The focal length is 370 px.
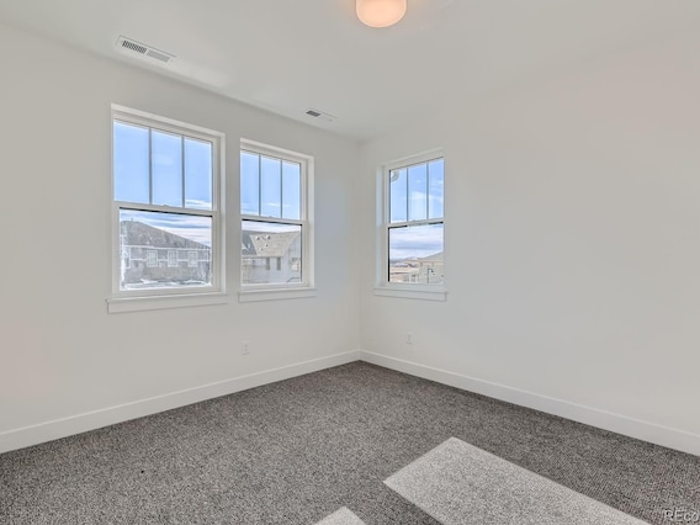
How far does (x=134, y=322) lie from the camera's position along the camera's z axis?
2796 millimetres

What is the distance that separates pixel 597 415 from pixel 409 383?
1.51 metres

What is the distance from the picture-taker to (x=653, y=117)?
2.44m

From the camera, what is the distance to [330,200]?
4153 millimetres

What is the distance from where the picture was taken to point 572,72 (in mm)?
2762

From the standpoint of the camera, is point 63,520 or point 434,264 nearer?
point 63,520

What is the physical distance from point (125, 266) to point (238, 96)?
1.71m

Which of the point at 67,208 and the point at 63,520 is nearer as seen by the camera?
the point at 63,520

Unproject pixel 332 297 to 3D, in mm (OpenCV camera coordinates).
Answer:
(-201, 395, 4174)

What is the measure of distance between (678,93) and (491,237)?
4.88ft

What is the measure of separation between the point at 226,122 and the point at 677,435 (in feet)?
13.2

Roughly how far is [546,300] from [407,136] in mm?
2106

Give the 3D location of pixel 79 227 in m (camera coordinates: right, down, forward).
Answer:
(-1.85, -0.24, 2.54)

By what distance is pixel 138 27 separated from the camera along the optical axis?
2.31 meters

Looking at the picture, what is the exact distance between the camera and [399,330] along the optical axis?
4000 mm

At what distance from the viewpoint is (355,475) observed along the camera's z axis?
2.05 metres

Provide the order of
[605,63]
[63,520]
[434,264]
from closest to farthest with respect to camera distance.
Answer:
[63,520] < [605,63] < [434,264]

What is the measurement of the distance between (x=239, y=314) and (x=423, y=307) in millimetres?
1790

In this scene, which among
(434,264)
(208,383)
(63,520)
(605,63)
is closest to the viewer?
(63,520)

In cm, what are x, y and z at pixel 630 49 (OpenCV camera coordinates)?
(188, -142, 250)

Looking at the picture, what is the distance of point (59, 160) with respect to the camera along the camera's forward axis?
2.48 meters

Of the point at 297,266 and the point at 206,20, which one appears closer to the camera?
the point at 206,20

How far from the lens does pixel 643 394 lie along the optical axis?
2.49m
